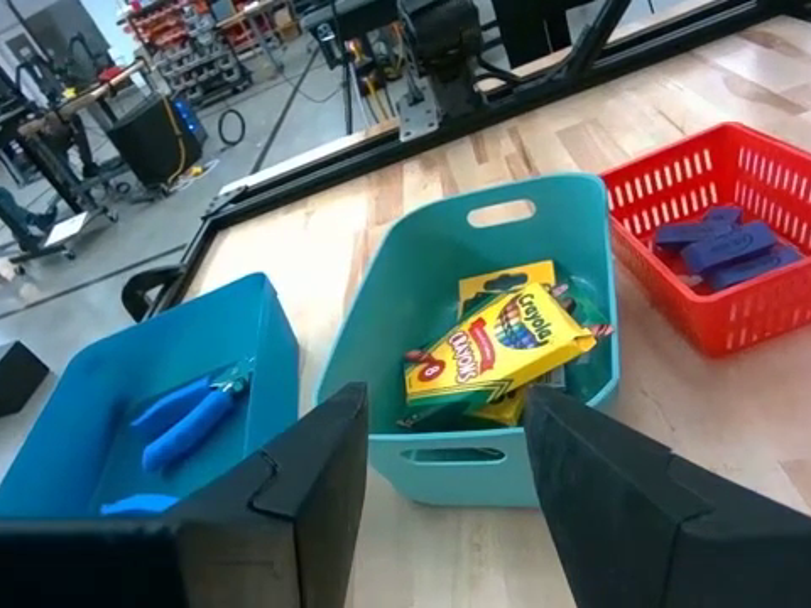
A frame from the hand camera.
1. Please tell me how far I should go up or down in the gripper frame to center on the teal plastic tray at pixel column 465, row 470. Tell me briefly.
You'd move 3.4 inches down.
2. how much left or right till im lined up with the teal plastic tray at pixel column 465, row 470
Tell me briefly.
Approximately 0.7 inches to the right.
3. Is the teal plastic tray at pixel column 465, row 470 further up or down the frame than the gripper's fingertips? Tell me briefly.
The teal plastic tray at pixel column 465, row 470 is further down in the frame.
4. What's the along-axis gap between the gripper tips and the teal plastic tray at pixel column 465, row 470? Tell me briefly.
3.8 inches or so.
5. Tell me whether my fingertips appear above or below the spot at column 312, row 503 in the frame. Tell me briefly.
The fingertips appear above the spot at column 312, row 503 in the frame.
